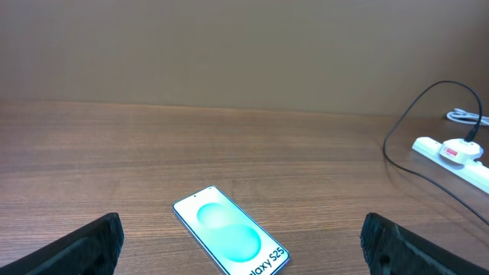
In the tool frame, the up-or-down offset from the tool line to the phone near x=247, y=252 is 158 millimetres down.
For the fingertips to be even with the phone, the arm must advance 116 millimetres.
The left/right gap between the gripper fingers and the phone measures 3 millimetres right.
